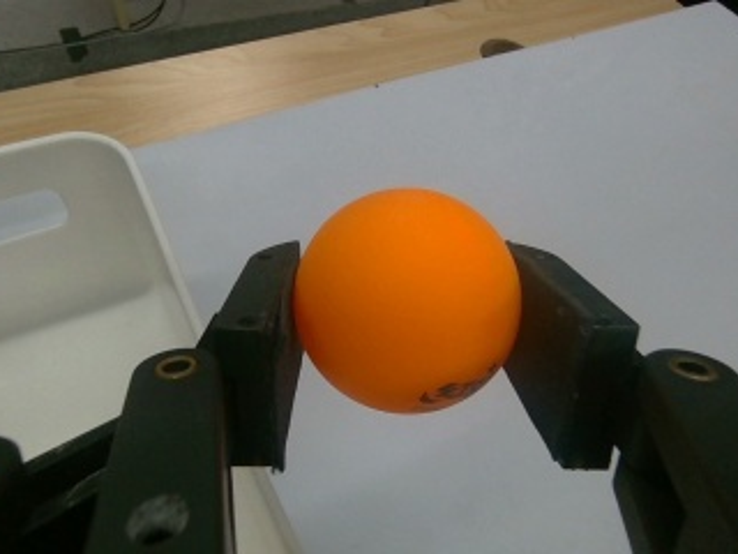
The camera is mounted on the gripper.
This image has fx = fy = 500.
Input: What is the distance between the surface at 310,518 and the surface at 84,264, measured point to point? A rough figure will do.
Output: 6 inches
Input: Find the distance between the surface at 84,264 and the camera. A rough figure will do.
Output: It's about 9 inches away.
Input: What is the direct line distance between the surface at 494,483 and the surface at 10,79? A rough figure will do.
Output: Approximately 63 inches.
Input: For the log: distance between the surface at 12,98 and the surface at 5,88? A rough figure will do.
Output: Close to 49 inches.
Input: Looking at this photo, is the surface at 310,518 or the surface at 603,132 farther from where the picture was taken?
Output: The surface at 603,132 lies farther out.
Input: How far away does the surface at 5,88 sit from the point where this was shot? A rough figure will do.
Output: Somewhere near 50 inches.
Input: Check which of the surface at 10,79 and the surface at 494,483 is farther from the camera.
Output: The surface at 10,79, it's more distant.
